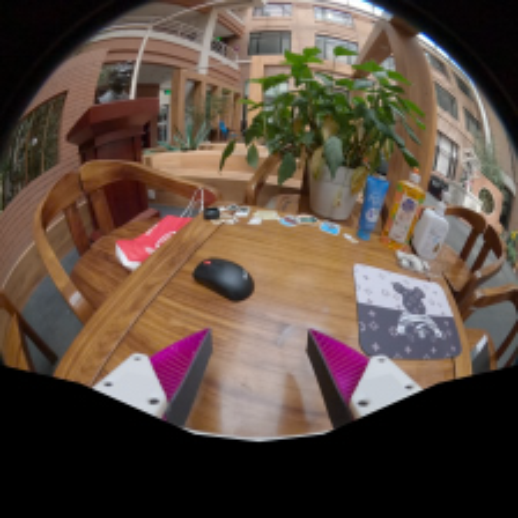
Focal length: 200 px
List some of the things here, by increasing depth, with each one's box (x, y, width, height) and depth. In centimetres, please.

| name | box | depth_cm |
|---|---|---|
| mouse pad | [354, 264, 106, 97] | 27.1 |
| black computer mouse | [192, 259, 62, 42] | 29.1 |
| orange bottle | [382, 169, 44, 83] | 36.4 |
| blue tube | [356, 176, 32, 64] | 39.5 |
| small black box | [204, 208, 16, 12] | 48.0 |
| small sticker | [319, 222, 21, 14] | 50.2 |
| small sticker | [280, 215, 18, 12] | 51.1 |
| small sticker | [236, 206, 14, 11] | 53.6 |
| red bag | [116, 215, 76, 56] | 53.7 |
| wooden chair | [245, 153, 60, 60] | 108.0 |

